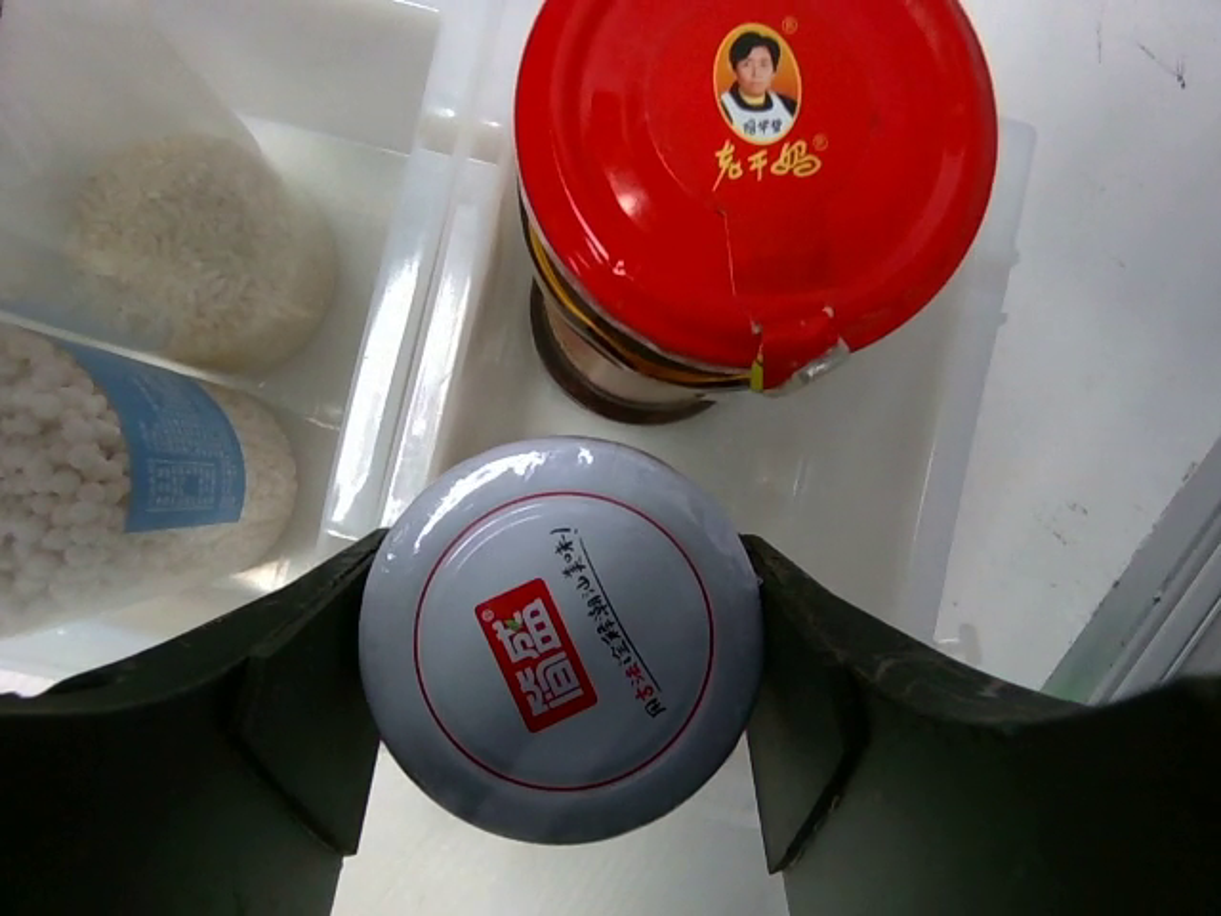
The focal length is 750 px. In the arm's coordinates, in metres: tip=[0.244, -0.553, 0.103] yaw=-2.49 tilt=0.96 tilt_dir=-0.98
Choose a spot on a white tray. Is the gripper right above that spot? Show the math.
White tray: pixel (954, 474)
Where the gripper would land: (569, 549)
Error right in the image ≈ 0.083 m
Error up in the image ≈ 0.015 m
Image right, in the arm's axes = (cos(yaw), sin(yaw)) = (cos(-2.49), sin(-2.49)) = (-0.795, -0.606)
Image up, in the arm's axes = (-sin(yaw), cos(yaw)) = (0.606, -0.795)
Move = error right × image right + error up × image up = 0.083 × (-0.795, -0.606) + 0.015 × (0.606, -0.795) = (-0.057, -0.062) m
New position = tip + move = (0.244, -0.553) + (-0.057, -0.062) = (0.187, -0.615) m
Distance to move = √((-0.057)² + (-0.062)²) = 0.084 m
Lined up (within 0.02 m)? 0.084 ≥ 0.02, so no
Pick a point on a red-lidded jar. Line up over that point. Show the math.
Red-lidded jar: pixel (752, 182)
Where the gripper would land: (569, 549)
Error right in the image ≈ 0.021 m
Error up in the image ≈ 0.048 m
Image right, in the arm's axes = (cos(yaw), sin(yaw)) = (cos(-2.49), sin(-2.49)) = (-0.795, -0.606)
Image up, in the arm's axes = (-sin(yaw), cos(yaw)) = (0.606, -0.795)
Move = error right × image right + error up × image up = 0.021 × (-0.795, -0.606) + 0.048 × (0.606, -0.795) = (0.012, -0.051) m
New position = tip + move = (0.244, -0.553) + (0.012, -0.051) = (0.256, -0.604) m
Distance to move = √(0.012² + (-0.051)²) = 0.052 m
Lined up before moving (within 0.02 m)? 0.052 ≥ 0.02, so no
